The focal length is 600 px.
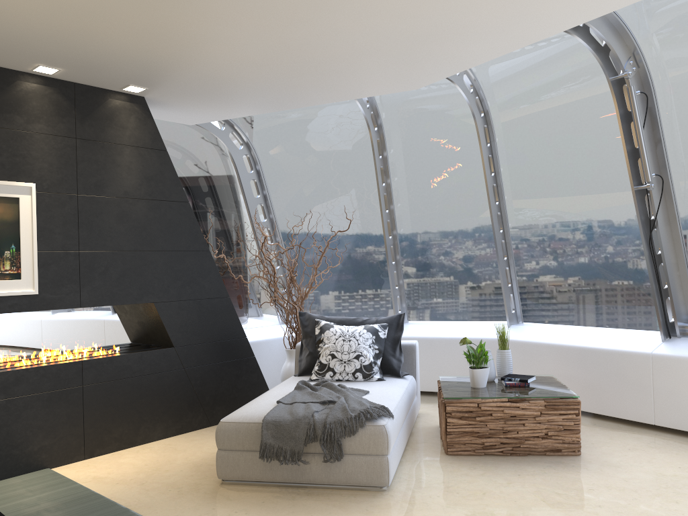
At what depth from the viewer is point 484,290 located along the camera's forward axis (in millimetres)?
6528

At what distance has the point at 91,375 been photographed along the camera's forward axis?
4.61m

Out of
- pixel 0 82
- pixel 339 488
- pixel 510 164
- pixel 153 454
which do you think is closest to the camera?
pixel 339 488

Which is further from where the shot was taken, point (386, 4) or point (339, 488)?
point (339, 488)

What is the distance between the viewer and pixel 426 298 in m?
6.80

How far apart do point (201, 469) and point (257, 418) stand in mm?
710

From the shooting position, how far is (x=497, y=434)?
4287 mm

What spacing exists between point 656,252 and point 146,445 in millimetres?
4541

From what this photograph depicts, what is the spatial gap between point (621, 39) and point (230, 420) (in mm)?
3979

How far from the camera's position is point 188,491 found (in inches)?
150

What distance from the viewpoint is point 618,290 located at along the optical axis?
5.43m

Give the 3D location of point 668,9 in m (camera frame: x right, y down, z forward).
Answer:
(2.28, -1.75, 4.20)

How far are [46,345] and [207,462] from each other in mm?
1535

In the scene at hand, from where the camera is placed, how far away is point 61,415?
4.43m

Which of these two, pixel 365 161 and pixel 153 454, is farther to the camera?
pixel 365 161

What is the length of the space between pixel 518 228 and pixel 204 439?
3642 millimetres

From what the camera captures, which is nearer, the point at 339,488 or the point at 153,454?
the point at 339,488

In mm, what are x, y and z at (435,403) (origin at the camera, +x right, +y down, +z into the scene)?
(924, 1466, 6005)

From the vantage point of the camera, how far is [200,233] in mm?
5400

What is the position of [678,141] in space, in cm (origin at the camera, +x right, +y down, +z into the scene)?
(260, -91, 463)

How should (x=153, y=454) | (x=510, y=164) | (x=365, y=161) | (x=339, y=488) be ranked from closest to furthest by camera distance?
(x=339, y=488)
(x=153, y=454)
(x=510, y=164)
(x=365, y=161)

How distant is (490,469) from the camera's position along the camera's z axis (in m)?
4.02

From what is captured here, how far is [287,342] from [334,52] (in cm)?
372
